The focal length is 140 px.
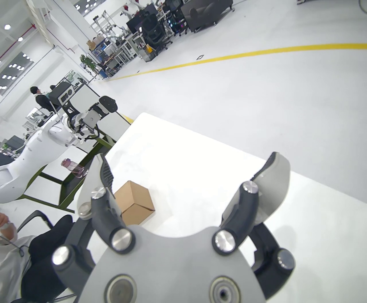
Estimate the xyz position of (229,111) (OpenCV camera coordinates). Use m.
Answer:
(0.474, -0.310, 1.285)

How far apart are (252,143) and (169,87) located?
166.5 cm

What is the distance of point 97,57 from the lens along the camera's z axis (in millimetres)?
4194

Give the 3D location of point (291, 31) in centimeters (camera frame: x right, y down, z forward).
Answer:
(134.4, -133.5, 146.8)

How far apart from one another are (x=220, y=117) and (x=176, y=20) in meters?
3.534

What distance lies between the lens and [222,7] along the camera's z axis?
2.607 m

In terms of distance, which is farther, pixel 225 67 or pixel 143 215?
pixel 225 67

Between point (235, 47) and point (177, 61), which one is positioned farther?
point (177, 61)

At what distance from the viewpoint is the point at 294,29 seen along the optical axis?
1462 mm

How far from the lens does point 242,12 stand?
2531 millimetres

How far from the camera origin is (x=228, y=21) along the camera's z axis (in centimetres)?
259.1

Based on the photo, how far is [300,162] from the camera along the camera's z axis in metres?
0.760

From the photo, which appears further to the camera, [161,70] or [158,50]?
[158,50]

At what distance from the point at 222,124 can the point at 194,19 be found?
2.859 meters

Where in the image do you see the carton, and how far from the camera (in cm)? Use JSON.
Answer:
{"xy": [133, 202], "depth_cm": 34.0}

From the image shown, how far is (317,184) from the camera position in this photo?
0.719 ft

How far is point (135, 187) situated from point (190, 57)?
270.0 cm

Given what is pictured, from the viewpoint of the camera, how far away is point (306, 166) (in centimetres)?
73.2
